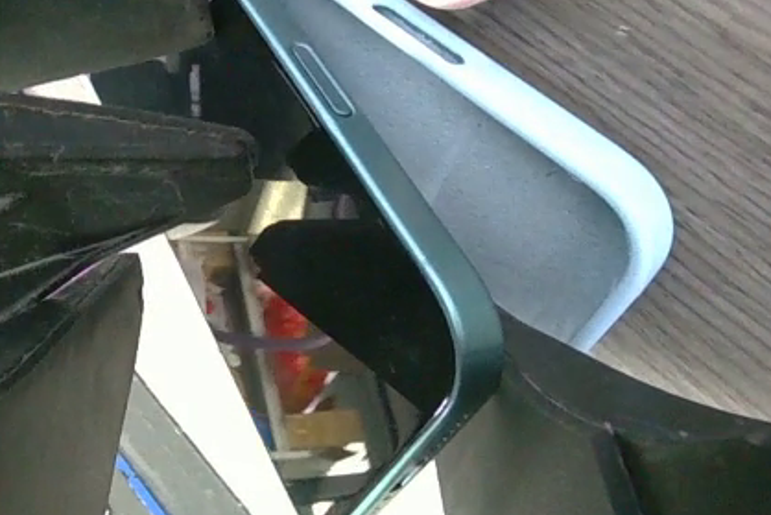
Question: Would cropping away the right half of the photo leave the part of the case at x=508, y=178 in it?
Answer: no

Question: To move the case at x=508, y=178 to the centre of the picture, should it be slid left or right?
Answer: left

